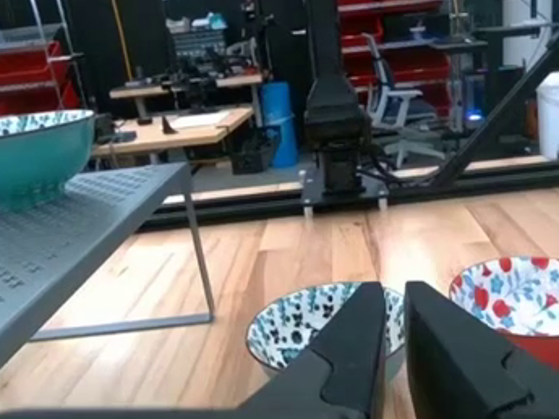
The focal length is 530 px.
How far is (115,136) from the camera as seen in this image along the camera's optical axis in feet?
7.128

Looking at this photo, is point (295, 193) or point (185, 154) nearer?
point (295, 193)

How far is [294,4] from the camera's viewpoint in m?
4.645

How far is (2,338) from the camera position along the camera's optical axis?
21.6 centimetres

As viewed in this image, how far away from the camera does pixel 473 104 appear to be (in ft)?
13.574

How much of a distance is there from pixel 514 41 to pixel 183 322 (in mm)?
4130

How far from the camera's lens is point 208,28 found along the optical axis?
477.8cm

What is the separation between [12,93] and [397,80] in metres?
3.418

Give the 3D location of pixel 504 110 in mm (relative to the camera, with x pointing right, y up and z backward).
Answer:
(315, 138, -700)

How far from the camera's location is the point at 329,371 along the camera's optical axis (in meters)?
0.067

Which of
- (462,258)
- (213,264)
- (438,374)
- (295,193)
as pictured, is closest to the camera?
(438,374)

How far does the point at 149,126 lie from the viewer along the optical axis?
7.839 feet

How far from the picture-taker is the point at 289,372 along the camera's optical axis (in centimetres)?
6.8

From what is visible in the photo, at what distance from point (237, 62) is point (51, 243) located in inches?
181.46

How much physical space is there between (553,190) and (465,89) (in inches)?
144.81

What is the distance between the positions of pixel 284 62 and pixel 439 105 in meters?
1.455

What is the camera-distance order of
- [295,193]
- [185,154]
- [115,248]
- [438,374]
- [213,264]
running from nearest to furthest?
[438,374]
[115,248]
[213,264]
[295,193]
[185,154]

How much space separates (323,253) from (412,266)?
0.117 m

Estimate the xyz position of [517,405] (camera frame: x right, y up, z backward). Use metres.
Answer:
(0.027, -0.023, -0.057)

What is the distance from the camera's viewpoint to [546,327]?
0.388m

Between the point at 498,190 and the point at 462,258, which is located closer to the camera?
the point at 462,258

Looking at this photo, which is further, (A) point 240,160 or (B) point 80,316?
(A) point 240,160

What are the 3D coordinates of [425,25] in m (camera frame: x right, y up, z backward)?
(1.244, 1.572, -4.357)
